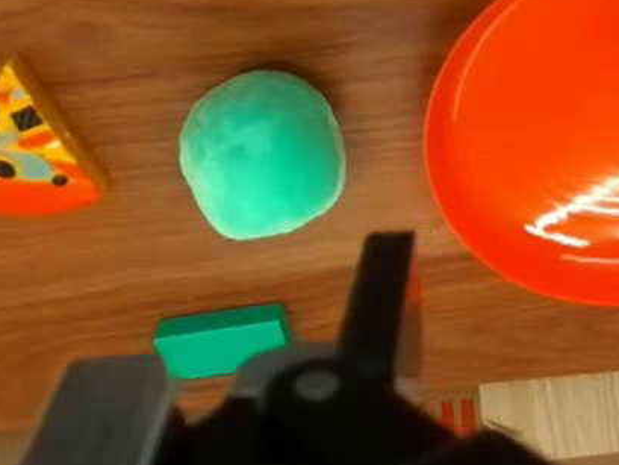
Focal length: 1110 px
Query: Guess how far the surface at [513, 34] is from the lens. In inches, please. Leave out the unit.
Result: 17
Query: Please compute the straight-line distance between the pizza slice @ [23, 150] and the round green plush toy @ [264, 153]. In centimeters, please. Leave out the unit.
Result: 11
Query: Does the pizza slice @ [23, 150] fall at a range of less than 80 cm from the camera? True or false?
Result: True
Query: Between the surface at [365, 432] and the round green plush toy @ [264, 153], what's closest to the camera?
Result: surface at [365, 432]
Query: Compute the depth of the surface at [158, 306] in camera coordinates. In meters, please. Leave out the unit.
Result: 0.55
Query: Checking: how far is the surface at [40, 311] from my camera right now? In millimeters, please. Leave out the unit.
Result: 554
